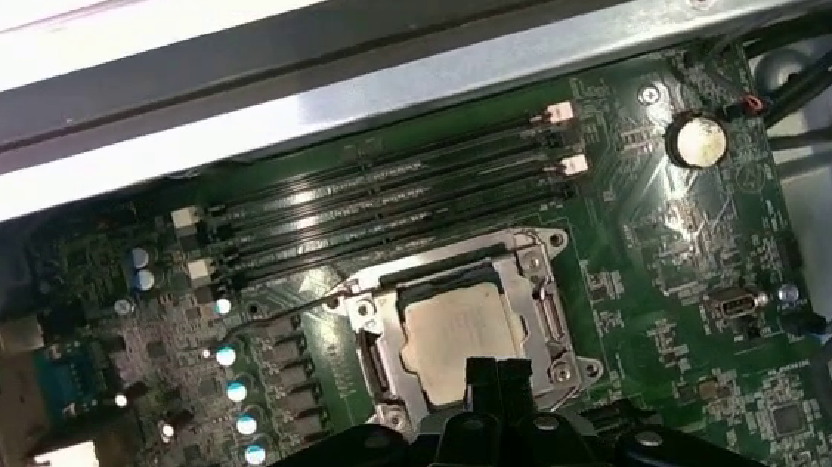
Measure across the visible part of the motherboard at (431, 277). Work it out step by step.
Physical span ≈ 30.6 cm
Edges: (34, 287), (799, 269)
Apparent span = √((799 - 34)² + (287 - 269)²) = 765 px
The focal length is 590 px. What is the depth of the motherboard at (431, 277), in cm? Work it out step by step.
Distance from the camera = focal length × physical span / apparent span = 590 × 30.6 / 765 = 23.6 cm
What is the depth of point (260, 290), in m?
0.24
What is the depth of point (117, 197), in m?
0.23
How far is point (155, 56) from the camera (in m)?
0.09
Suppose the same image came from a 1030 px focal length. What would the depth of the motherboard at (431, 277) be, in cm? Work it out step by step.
Distance from the camera = focal length × physical span / apparent span = 1030 × 30.6 / 765 = 41.2 cm
